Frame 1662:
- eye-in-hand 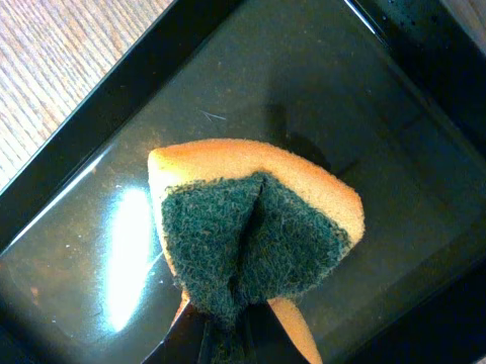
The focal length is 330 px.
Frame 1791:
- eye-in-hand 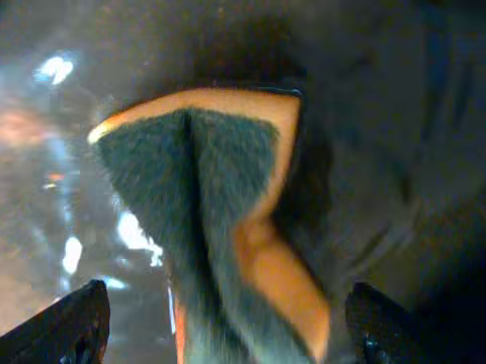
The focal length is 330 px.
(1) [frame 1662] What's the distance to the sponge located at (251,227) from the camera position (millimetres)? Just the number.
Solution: 77
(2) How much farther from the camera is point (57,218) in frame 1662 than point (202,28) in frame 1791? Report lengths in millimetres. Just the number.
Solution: 78
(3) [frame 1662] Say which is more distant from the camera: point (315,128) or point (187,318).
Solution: point (315,128)
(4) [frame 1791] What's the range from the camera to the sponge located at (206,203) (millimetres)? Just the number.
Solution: 89
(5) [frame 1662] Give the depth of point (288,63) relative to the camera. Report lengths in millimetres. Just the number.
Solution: 158
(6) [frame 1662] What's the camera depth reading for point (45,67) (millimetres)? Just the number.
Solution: 166
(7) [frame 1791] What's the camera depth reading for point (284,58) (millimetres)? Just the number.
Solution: 101
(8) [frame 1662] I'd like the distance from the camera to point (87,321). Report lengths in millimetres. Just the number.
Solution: 186
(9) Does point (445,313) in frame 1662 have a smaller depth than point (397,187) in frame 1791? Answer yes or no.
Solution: No
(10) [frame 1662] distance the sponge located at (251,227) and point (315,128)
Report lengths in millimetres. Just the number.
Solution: 99
